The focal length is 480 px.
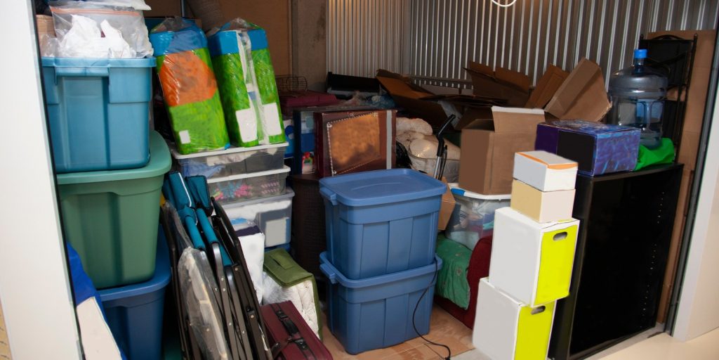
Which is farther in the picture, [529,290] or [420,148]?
[420,148]

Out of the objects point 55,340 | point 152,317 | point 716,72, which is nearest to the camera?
point 55,340

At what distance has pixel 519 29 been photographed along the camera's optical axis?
3834mm

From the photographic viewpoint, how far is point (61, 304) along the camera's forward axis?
4.21 ft

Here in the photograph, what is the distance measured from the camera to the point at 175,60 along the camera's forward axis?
224cm

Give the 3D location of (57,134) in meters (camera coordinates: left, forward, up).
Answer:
(0.98, 1.55, 0.15)

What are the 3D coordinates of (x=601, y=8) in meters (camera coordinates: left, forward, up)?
(-1.62, 3.21, 1.15)

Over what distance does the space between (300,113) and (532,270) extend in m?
1.61

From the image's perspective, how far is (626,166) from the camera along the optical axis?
213 centimetres

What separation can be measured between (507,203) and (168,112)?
1.87 meters

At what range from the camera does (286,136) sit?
9.71 ft

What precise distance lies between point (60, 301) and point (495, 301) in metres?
1.70

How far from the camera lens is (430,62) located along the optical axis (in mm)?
5055

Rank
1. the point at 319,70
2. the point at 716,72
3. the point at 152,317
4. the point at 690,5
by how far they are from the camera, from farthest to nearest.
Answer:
1. the point at 319,70
2. the point at 690,5
3. the point at 716,72
4. the point at 152,317

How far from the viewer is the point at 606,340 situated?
243 cm

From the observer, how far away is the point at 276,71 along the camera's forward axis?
4.72 metres

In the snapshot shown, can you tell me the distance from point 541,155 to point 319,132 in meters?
1.29

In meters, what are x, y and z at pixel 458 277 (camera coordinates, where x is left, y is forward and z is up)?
(-0.55, 2.69, -0.54)

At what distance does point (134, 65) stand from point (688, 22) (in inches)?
116

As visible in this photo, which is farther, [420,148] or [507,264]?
[420,148]

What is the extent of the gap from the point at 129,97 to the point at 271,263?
1.20 metres

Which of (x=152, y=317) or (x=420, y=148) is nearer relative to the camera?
(x=152, y=317)

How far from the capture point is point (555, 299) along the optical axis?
6.86 ft
